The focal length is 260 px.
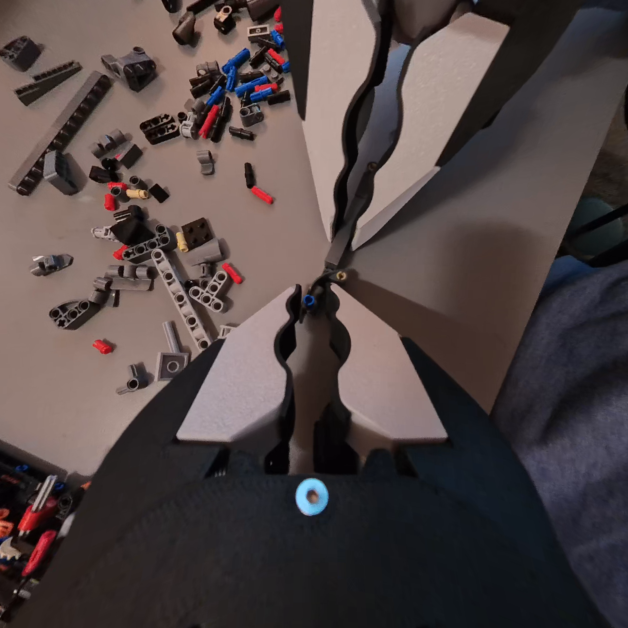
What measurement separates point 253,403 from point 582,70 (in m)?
0.295

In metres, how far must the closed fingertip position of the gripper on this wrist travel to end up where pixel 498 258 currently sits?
0.115

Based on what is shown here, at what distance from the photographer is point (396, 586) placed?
0.039 meters

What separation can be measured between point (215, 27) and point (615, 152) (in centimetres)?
143.4

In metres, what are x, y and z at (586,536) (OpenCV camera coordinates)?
(0.138, 0.113, 0.134)

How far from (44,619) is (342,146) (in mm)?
153

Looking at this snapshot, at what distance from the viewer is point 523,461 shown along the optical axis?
0.158 m

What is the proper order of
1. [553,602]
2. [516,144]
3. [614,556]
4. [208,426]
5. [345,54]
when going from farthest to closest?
[516,144], [614,556], [345,54], [208,426], [553,602]

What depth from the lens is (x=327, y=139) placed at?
0.118 metres

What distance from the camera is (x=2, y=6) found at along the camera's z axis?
0.208 meters

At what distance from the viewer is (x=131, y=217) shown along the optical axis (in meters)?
0.162

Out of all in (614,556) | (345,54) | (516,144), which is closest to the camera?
(345,54)

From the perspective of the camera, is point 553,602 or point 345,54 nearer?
point 553,602

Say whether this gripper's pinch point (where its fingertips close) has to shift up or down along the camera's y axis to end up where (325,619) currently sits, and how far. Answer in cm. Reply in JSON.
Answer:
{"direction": "down", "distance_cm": 5.8}

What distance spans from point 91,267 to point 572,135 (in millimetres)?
325

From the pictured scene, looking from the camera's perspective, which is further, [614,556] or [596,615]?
[614,556]

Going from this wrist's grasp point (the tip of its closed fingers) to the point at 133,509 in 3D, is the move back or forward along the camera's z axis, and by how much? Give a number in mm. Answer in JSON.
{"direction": "back", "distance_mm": 101}

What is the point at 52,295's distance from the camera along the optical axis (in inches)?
6.65

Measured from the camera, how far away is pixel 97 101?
0.622 ft

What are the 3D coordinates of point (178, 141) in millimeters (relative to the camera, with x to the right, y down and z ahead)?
(-94, -120, 183)

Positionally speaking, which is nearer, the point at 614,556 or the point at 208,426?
the point at 208,426

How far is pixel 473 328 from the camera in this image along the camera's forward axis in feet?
0.512

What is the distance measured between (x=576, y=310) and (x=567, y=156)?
103mm

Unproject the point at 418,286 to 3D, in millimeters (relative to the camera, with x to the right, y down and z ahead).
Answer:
(64, -17, 161)

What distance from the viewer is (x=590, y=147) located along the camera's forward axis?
170 mm

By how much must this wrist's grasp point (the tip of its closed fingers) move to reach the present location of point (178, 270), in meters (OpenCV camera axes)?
(-0.087, -0.013, 0.017)

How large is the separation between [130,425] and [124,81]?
24.6 centimetres
